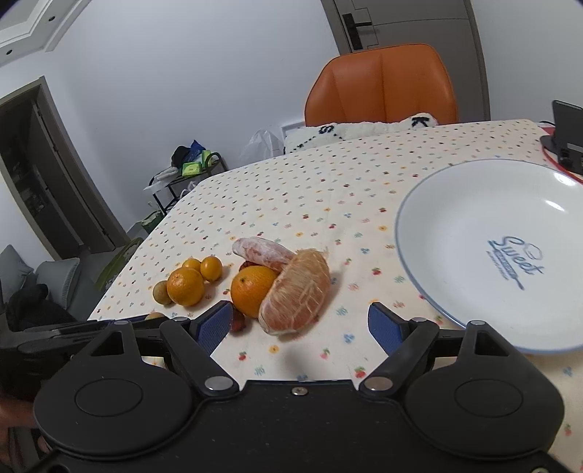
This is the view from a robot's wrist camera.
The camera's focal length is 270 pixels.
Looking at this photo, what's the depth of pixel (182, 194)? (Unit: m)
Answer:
1.79m
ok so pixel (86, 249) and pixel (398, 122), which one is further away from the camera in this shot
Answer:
pixel (86, 249)
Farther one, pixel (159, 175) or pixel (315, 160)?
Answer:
pixel (159, 175)
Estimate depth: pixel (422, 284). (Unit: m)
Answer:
0.15m
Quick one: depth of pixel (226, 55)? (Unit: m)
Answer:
1.40m
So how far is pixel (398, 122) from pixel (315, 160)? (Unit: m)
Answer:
0.35m
